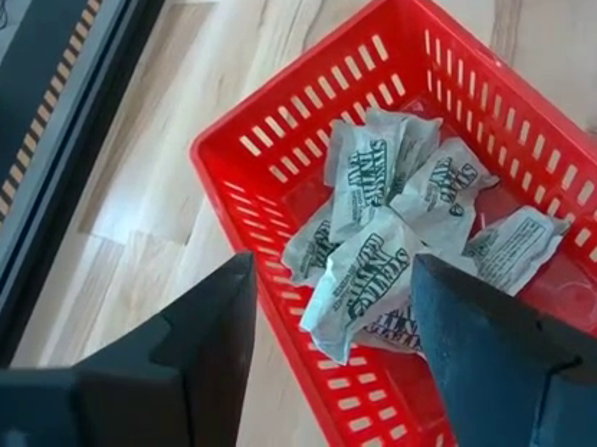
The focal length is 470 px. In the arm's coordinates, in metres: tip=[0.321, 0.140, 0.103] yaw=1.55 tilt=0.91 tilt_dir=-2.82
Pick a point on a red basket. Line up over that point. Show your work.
Red basket: pixel (262, 145)
Going straight down, the gripper lands at: (380, 313)
Error right in the picture ≈ -0.050 m
Error up in the picture ≈ 0.082 m
Picture right, in the arm's axes = (cos(yaw), sin(yaw)) = (cos(1.55), sin(1.55)) = (0.021, 1.000)
Picture up, in the arm's axes = (-sin(yaw), cos(yaw)) = (-1.000, 0.021)
Move = error right × picture right + error up × picture up = -0.050 × (0.021, 1.000) + 0.082 × (-1.000, 0.021) = (-0.083, -0.048) m
New position = tip + move = (0.321, 0.140) + (-0.083, -0.048) = (0.238, 0.092) m
Length of the move = √((-0.083)² + (-0.048)²) = 0.096 m
Lined up already (within 0.02 m)? 0.096 ≥ 0.02, so no
